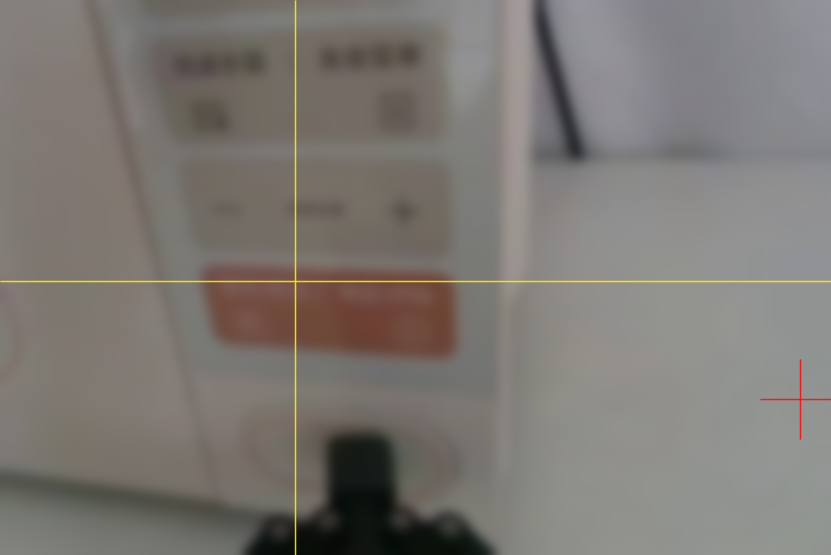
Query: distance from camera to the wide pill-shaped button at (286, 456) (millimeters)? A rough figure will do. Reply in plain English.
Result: About 181 mm from the camera.
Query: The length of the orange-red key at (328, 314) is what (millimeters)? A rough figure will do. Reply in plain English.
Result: Maybe 57 mm.
